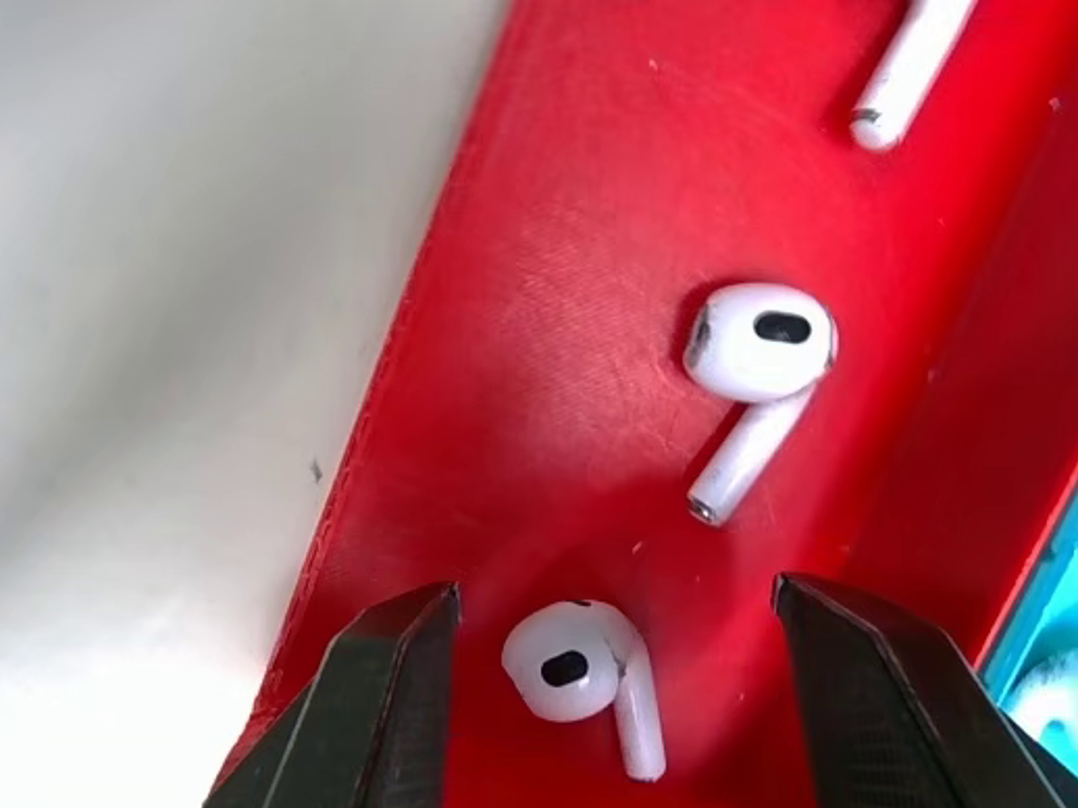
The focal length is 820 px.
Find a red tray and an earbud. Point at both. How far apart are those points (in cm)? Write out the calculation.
Red tray: at (658, 155), depth: about 10.2 cm
Earbud: at (575, 661), depth: about 11.1 cm
Difference in the image plane: about 6.6 cm
Depth difference = 11.1 - 10.2 = 0.9 cm
Straight-line distance = sqrt(difference in the image plane^2 + depth difference^2) = sqrt(6.6^2 + 0.9^2) = 6.7 cm
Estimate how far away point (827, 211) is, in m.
0.108
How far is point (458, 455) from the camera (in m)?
0.108
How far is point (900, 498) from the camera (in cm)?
11.2
